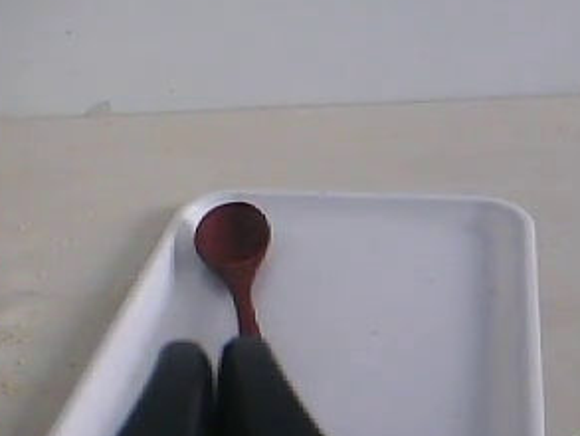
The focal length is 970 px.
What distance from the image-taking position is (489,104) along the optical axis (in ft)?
2.25

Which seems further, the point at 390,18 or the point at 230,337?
the point at 390,18

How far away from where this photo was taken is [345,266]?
0.52 m

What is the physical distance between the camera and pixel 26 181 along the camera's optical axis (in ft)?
2.11

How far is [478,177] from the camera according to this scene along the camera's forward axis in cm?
59.8

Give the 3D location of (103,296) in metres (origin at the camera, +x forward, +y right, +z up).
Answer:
(0.518, -0.099, -0.042)

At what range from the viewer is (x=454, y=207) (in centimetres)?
55.6

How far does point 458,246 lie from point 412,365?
10.1 cm

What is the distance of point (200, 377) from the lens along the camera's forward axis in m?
0.10

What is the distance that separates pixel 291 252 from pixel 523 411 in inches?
6.51

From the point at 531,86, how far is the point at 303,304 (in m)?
0.28

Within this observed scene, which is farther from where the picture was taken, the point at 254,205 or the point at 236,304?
the point at 254,205

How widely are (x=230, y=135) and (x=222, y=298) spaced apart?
197mm

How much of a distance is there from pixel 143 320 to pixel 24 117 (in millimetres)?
309

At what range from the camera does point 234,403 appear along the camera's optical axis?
0.10m

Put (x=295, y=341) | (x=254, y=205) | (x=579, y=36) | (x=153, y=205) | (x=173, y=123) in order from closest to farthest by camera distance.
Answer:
(x=295, y=341)
(x=254, y=205)
(x=153, y=205)
(x=579, y=36)
(x=173, y=123)

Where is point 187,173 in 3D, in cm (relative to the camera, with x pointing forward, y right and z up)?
(63.1, -6.7, 2.9)

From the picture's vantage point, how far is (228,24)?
0.68 metres

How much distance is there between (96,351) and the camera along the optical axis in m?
0.46

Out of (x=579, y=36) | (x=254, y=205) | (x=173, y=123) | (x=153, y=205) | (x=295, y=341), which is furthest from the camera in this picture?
(x=173, y=123)

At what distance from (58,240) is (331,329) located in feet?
0.61

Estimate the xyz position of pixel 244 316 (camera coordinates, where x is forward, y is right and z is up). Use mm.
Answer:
(486, -23, -48)
